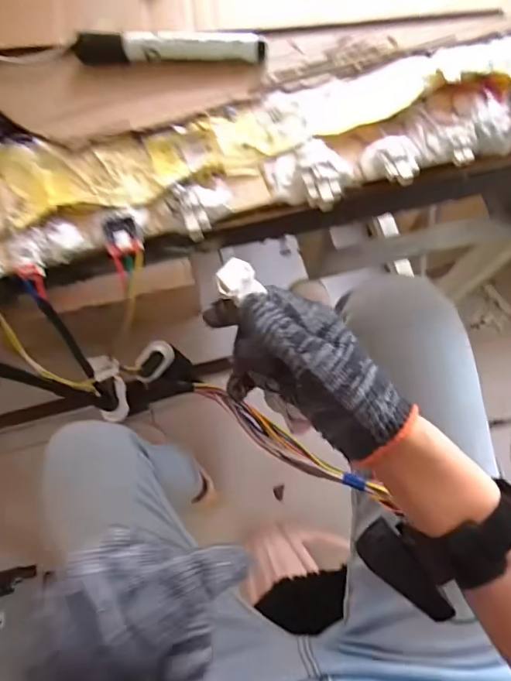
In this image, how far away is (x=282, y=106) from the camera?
1.129ft

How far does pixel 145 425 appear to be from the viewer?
1023 mm

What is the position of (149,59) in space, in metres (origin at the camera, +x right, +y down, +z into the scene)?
(-0.075, -0.199, 0.349)

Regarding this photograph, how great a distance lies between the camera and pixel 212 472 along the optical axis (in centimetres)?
107.1

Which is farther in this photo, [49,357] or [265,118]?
[49,357]

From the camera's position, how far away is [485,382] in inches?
43.21

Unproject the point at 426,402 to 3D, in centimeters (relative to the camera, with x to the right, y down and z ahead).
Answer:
(15.4, 5.6, 44.7)

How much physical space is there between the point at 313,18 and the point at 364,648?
53.1cm

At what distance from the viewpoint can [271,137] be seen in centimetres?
34.2

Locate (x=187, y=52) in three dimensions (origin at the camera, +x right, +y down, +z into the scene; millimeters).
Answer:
(-47, -201, 344)

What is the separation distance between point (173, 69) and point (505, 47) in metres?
0.242

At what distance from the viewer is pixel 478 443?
440 millimetres

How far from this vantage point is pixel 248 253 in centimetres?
94.3

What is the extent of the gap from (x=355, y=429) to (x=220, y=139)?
0.703 feet

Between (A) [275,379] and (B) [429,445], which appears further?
(A) [275,379]

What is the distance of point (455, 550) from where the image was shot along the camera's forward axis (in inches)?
11.36

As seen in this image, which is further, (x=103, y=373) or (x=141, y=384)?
(x=141, y=384)

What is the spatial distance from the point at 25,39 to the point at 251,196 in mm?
201

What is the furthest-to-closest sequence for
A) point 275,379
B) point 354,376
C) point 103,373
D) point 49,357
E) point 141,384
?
point 49,357 > point 141,384 > point 103,373 > point 275,379 > point 354,376

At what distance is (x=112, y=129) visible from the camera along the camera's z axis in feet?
1.107

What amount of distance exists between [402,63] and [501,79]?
2.69 inches

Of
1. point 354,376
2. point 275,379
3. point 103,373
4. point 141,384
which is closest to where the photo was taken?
point 354,376

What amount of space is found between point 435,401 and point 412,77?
264mm
